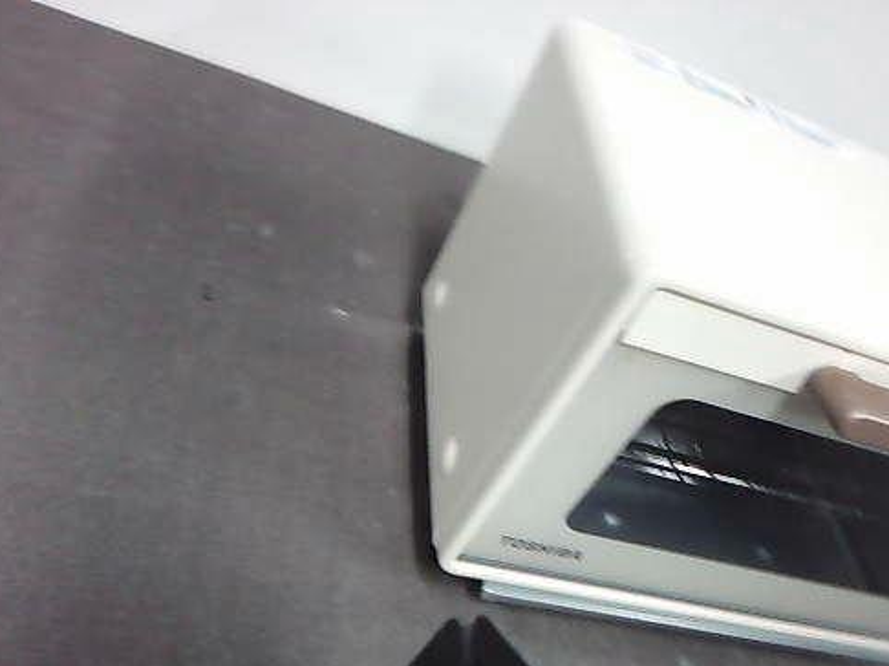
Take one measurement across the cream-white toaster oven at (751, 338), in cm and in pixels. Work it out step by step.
Real size ≈ 27.1 cm
Opposite edges: (707, 629), (787, 112)
Apparent size = √((787 − 707)² + (629 − 112)²) = 523 px
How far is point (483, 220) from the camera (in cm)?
42.8
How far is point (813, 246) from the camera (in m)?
0.32
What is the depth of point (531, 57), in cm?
67.2
